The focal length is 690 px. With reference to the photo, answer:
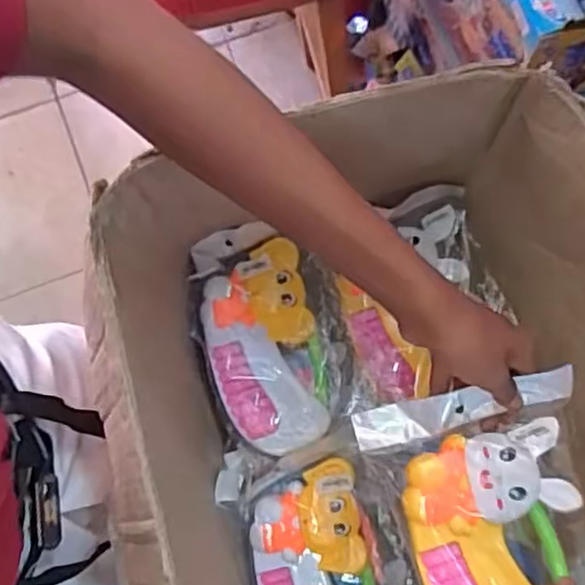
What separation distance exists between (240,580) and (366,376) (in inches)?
8.56

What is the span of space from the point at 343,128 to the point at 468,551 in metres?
0.308

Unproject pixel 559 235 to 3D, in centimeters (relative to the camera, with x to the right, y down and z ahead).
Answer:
(20.9, -4.3, 52.9)

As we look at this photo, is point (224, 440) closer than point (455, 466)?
No

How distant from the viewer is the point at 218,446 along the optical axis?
652 millimetres

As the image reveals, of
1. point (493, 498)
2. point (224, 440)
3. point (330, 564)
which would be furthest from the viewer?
point (224, 440)

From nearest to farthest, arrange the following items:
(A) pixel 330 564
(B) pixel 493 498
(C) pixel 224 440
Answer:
1. (B) pixel 493 498
2. (A) pixel 330 564
3. (C) pixel 224 440

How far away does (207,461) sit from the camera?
626 millimetres

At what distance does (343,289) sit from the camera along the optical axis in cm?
65.0

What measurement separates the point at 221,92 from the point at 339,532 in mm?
408

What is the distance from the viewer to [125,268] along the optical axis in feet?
1.639

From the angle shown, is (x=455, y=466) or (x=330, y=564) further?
(x=330, y=564)

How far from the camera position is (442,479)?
478 mm

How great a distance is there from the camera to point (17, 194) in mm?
1500

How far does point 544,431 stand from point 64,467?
363mm

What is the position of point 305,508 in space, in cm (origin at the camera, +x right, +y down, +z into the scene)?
(1.2, 19.4, 60.1)

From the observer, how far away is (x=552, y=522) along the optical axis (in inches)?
18.54

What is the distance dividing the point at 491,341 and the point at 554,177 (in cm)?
13.9

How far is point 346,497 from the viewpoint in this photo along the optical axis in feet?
1.964

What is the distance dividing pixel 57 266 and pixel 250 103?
1195mm

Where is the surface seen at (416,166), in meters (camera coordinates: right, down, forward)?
(0.106, -0.105, 0.583)

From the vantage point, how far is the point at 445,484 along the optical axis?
476 mm

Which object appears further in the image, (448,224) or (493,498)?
(448,224)
